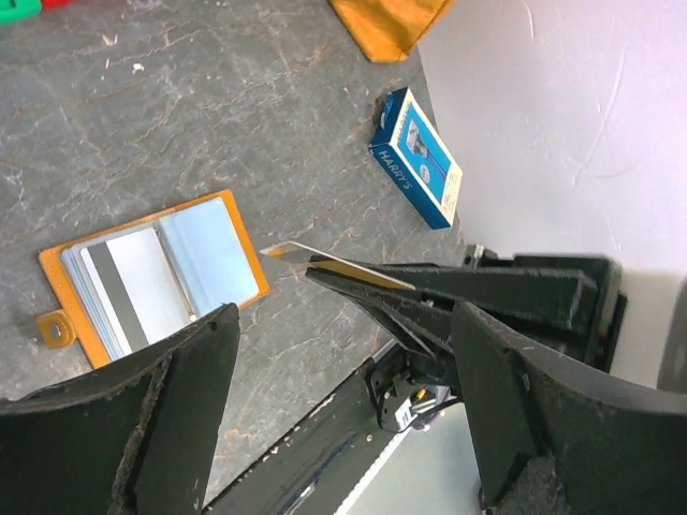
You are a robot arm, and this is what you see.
the spot at x=457, y=146 depth (from camera): 747 mm
the spot at x=307, y=32 depth (from camera): 488 mm
the spot at x=378, y=73 depth (from camera): 595 mm
the spot at x=329, y=374 depth (from camera): 468 mm
the spot at x=406, y=450 depth (from camera): 564 mm
the spot at x=212, y=137 depth (from camera): 377 mm
sensor-to-spot at x=69, y=173 distance: 287 mm
